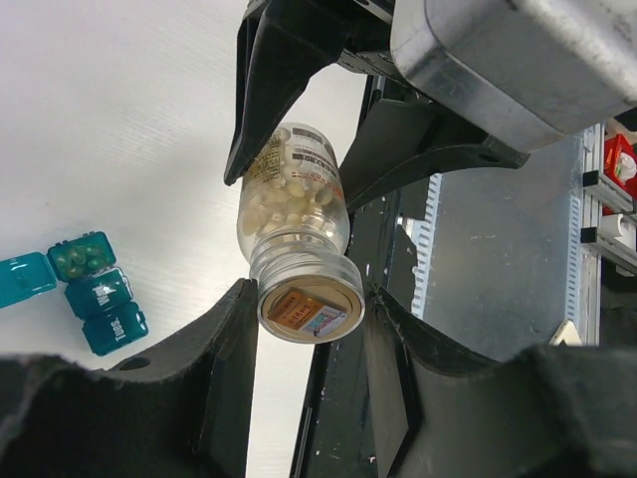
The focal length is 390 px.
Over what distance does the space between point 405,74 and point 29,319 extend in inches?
12.42

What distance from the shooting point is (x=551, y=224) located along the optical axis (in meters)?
0.669

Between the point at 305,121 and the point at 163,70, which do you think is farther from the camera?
the point at 305,121

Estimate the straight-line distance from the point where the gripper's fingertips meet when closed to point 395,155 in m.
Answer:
0.072

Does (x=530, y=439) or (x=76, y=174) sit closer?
(x=530, y=439)

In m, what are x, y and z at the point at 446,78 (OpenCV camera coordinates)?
(0.022, -0.028, 0.067)

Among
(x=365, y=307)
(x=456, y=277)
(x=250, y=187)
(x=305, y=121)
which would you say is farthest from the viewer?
(x=456, y=277)

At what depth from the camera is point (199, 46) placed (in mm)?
364

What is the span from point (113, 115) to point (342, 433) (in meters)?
0.339

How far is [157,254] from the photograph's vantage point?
32.7cm

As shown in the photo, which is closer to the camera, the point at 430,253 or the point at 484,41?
the point at 484,41

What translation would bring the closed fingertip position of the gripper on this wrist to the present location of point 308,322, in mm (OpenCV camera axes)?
(-1, 12, -5)

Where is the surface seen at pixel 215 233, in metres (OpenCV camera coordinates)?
(-0.094, -0.007, 0.355)

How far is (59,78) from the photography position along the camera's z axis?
30.0cm

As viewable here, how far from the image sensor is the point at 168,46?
34.8 centimetres

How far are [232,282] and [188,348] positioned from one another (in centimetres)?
28.5

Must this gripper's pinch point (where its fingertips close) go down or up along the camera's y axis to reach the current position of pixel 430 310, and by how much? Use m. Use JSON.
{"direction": "down", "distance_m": 0.068}

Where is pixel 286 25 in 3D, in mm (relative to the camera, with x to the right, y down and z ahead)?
(-9, -57, 102)

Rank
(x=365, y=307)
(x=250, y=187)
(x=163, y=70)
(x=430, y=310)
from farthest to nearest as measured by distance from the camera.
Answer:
1. (x=430, y=310)
2. (x=163, y=70)
3. (x=250, y=187)
4. (x=365, y=307)

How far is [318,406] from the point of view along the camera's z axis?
0.390 metres

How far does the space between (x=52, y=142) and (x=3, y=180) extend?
4.3 centimetres

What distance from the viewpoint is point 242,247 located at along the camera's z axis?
17.5 cm

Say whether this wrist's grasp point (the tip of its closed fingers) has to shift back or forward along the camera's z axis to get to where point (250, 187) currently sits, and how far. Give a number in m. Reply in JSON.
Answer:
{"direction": "forward", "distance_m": 0.029}

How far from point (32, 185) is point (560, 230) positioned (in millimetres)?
752

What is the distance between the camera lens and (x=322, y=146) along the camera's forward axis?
0.634 ft

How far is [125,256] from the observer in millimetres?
314

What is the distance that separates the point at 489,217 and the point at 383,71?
18.67 inches
